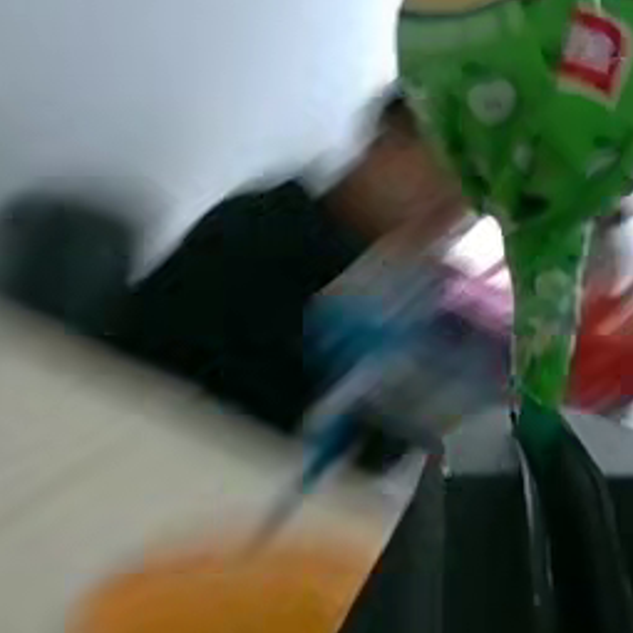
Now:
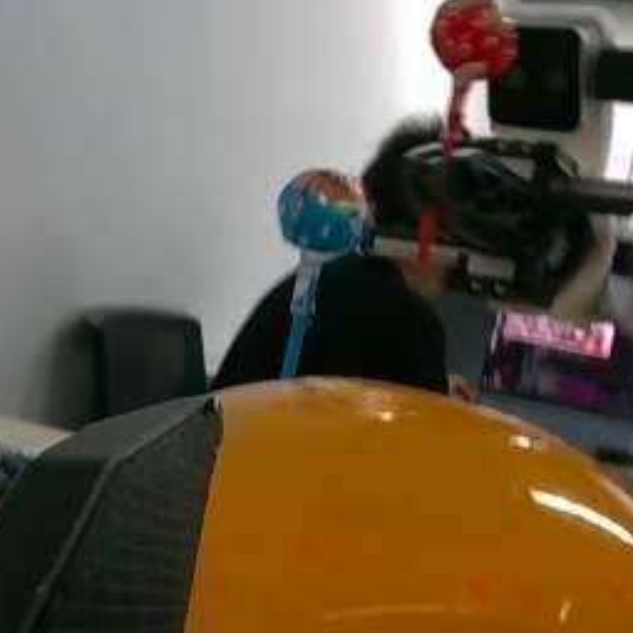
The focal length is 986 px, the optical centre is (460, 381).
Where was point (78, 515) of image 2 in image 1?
on the gripper
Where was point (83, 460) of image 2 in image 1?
on the gripper
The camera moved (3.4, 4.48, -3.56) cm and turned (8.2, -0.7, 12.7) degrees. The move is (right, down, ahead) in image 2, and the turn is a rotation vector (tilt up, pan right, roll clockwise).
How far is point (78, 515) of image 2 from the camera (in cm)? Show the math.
In image 1: it moves with the camera, so can't triangulate
Depth: about 6.8 cm
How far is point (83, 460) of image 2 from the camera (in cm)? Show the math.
In image 1: it moves with the camera, so can't triangulate
Depth: about 7.4 cm
